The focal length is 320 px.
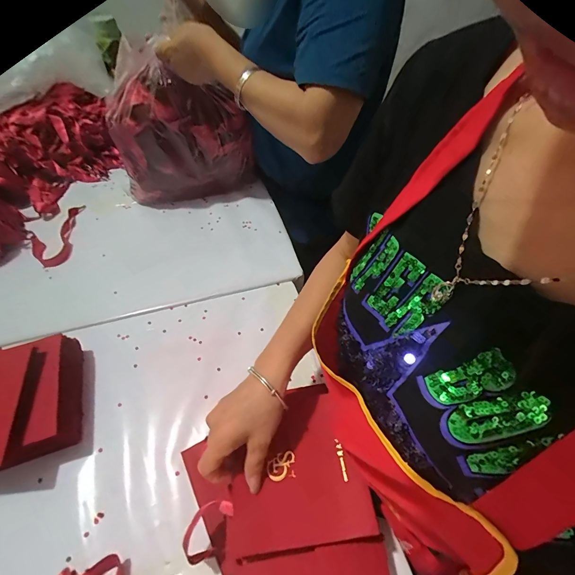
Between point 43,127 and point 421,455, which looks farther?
point 43,127

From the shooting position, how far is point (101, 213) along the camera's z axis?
0.687 m

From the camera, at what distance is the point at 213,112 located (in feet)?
2.005

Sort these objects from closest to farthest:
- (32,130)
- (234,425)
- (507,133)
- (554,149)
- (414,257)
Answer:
(554,149), (507,133), (414,257), (234,425), (32,130)

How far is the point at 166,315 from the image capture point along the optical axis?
0.537 metres

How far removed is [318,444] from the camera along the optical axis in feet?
1.176

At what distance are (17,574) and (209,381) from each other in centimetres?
27.1

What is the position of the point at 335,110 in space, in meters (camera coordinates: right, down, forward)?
(0.064, -0.234, 0.427)

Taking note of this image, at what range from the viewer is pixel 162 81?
56.3 centimetres

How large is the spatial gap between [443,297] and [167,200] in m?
0.665

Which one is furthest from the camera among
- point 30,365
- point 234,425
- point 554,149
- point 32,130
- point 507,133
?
point 32,130

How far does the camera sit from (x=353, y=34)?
0.395 metres

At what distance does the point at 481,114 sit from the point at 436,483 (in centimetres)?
19.4

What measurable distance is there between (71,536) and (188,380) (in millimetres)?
203

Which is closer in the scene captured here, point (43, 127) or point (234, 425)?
point (234, 425)

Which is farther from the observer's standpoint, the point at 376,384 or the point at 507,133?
the point at 376,384

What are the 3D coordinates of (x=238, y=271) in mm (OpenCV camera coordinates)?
(-91, -29, 596)

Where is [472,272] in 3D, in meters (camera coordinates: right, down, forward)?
(0.096, -0.008, 0.168)

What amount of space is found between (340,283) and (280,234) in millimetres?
402

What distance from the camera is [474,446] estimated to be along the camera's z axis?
15.3cm

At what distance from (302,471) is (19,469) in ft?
1.147

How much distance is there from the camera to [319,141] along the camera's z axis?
44.4 centimetres

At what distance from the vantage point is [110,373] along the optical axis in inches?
18.37
